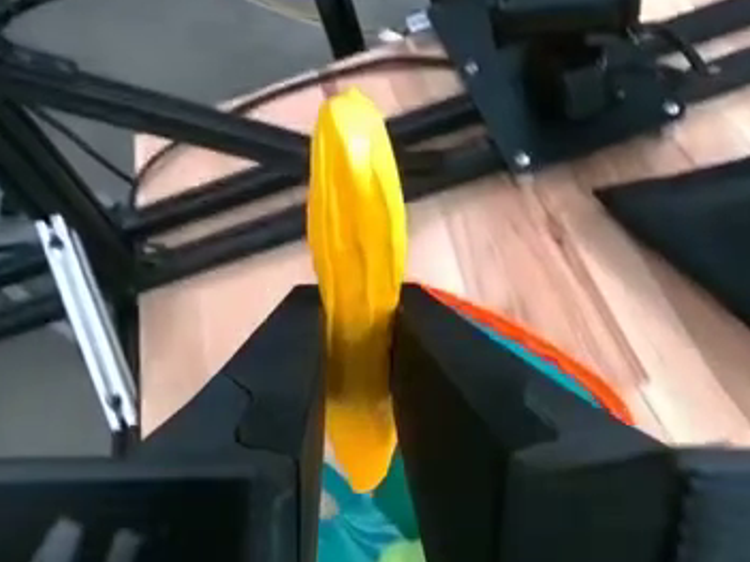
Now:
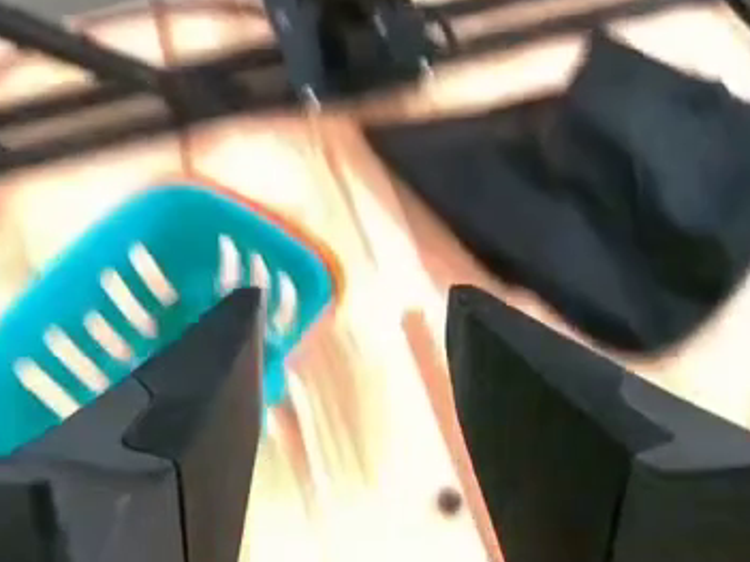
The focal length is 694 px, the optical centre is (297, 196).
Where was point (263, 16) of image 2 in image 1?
[451, 70]
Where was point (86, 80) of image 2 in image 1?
[252, 169]
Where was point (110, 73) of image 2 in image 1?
[278, 159]
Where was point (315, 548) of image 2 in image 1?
out of view
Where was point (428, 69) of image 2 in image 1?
[672, 110]
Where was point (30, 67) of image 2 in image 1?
[193, 157]
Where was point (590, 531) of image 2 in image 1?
on the gripper
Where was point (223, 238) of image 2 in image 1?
hidden
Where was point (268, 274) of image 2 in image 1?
hidden
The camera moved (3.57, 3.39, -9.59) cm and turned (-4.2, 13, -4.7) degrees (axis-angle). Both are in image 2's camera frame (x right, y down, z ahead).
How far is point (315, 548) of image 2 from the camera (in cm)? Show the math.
Same point in image 1: out of view, so can't triangulate
Depth by eye ≈ 41.9 cm
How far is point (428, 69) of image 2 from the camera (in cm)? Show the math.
Same point in image 1: (672, 110)
Lens distortion: small
Corrected for the turn = (672, 110) rotated by (4.2, -13, 4.7) degrees = (498, 90)
Disparity in x = 498 − 428 = 70 px
Pixels from centre = 498 − 297 = 201 px
Depth = (focal length × move right − pixels from centre × move ahead) / disparity = (694 × 3.57 − 201 × (-9.59)) / 70 = (2477.58 − (-1927.59)) / 70 = 4405.17 / 70 = 62.9 cm
